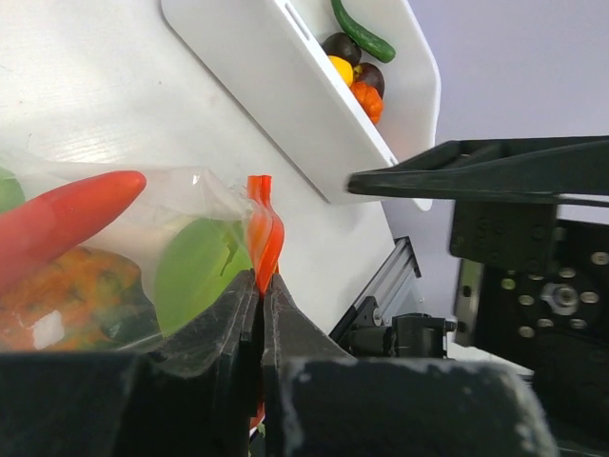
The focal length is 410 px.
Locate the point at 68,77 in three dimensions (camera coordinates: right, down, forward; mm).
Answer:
(-201, -129, 339)

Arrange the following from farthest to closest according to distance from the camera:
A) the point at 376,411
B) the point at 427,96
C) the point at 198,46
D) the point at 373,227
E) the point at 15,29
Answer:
1. the point at 373,227
2. the point at 427,96
3. the point at 198,46
4. the point at 15,29
5. the point at 376,411

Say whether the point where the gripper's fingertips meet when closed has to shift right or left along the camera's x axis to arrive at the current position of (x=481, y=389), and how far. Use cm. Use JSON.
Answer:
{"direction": "right", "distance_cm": 2.9}

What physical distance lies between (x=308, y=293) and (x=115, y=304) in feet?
1.035

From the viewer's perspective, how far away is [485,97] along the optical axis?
2.348 ft

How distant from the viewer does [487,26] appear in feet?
2.211

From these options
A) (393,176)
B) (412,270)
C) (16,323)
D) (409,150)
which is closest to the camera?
(393,176)

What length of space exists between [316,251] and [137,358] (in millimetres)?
563

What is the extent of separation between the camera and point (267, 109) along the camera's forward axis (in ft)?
1.611

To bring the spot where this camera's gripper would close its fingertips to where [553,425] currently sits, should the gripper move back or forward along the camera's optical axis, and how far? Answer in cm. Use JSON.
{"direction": "forward", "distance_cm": 3.5}

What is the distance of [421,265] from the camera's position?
2.894 feet

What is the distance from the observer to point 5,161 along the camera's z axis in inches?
11.35

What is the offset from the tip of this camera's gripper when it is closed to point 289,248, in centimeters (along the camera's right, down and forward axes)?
(-0.5, 0.8, 40.0)

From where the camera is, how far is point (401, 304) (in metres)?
0.794

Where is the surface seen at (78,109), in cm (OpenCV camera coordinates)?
(-19.4, -10.3, 34.2)

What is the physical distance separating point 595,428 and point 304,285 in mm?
403

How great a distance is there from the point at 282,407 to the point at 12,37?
392 millimetres

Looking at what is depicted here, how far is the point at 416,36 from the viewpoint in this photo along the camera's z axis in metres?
0.670

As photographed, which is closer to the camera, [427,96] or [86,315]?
[86,315]

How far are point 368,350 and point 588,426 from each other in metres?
0.424

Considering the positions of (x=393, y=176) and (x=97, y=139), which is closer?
(x=393, y=176)

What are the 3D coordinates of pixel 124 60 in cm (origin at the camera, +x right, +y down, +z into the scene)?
(-17.3, -16.1, 38.5)

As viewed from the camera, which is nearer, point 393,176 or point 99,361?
point 99,361

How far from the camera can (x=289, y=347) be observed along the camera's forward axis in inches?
3.22

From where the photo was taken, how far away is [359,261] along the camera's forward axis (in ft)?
2.277

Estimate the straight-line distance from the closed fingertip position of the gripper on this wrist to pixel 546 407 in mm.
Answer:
145
